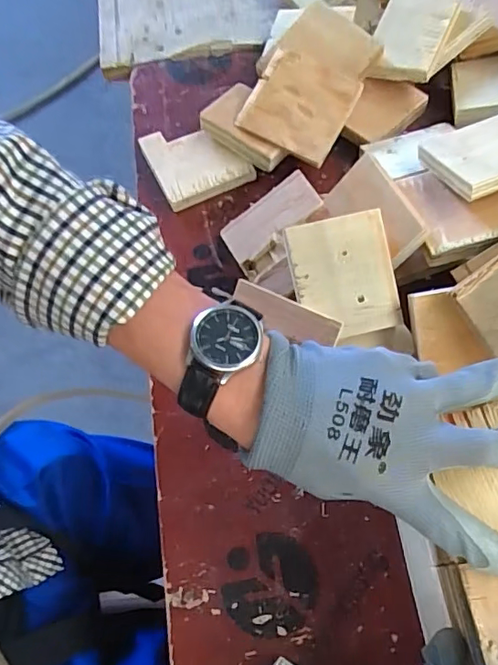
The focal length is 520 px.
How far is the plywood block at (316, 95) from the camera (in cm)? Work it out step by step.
Endpoints: (346, 18), (277, 146)
Actual span ≈ 13.6 cm
Span in pixels = √((346 - 277)² + (146 - 18)²) = 145 px
Depth = focal length × actual span / span in pixels = 520 × 13.6 / 145 = 48.8 cm
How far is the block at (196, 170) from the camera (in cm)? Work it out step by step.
Endpoints: (165, 199), (251, 164)
Actual span ≈ 8.9 cm
Span in pixels = √((251 - 165)² + (199 - 164)²) = 93 px
Depth = focal length × actual span / span in pixels = 520 × 8.9 / 93 = 49.8 cm
